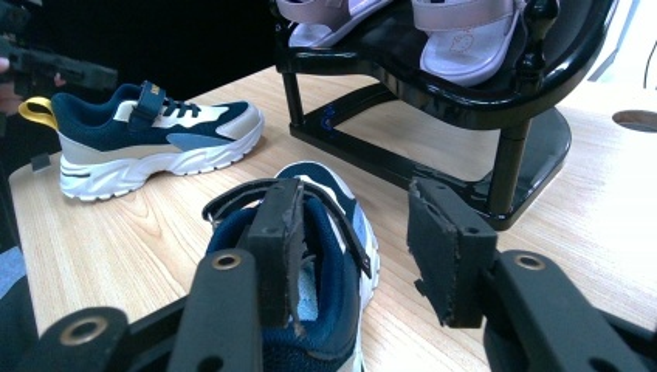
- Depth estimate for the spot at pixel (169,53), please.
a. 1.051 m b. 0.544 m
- a
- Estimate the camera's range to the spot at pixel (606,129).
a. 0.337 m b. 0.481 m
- a
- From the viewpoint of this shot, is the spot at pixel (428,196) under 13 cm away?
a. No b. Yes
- b
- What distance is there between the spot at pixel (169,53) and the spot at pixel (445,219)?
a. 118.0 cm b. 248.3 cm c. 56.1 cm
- a
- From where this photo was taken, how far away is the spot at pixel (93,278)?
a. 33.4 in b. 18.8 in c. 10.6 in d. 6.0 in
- c
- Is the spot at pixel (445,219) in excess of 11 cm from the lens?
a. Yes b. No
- b
